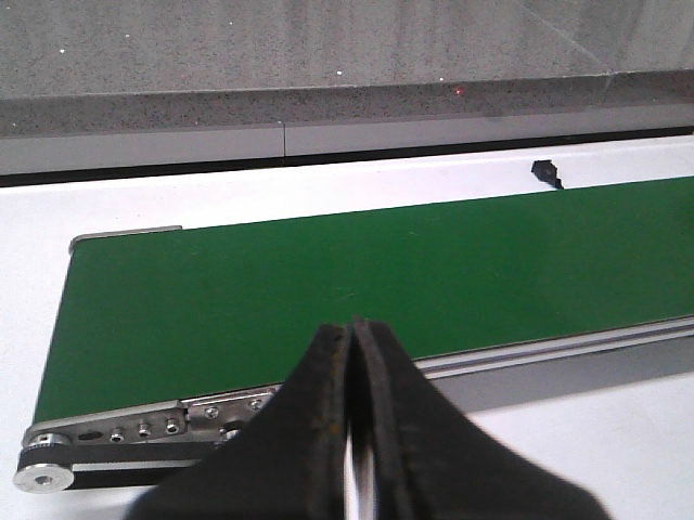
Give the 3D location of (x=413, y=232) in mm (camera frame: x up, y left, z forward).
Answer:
(3, -52, 418)

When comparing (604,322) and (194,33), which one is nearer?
(604,322)

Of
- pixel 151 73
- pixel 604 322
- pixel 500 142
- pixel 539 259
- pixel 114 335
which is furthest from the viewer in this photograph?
pixel 500 142

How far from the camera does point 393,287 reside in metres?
0.371

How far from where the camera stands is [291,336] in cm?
33.5

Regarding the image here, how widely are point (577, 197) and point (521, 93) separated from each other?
19.9 cm

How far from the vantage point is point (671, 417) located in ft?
1.235

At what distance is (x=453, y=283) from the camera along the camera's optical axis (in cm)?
37.8

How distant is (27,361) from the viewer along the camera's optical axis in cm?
39.0

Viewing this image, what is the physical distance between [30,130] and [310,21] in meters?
0.352

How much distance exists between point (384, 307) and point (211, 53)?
38.5 cm

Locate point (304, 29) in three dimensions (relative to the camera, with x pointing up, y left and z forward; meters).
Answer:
(0.254, 0.054, 0.659)

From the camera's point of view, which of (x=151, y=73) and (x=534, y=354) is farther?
(x=151, y=73)

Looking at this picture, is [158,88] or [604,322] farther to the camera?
[158,88]

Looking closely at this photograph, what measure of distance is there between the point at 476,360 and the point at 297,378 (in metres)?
0.266

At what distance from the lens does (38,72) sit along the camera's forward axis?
0.537 m

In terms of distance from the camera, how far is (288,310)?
351 millimetres

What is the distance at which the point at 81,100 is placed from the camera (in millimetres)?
509

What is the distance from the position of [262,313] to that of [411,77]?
33.6cm

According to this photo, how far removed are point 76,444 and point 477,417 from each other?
0.250 meters

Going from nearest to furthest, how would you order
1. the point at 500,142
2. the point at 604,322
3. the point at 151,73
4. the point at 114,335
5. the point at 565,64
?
1. the point at 114,335
2. the point at 604,322
3. the point at 151,73
4. the point at 565,64
5. the point at 500,142

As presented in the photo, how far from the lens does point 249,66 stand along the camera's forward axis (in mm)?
573

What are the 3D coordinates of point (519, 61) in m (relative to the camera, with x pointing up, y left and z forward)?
(0.199, -0.196, 0.609)
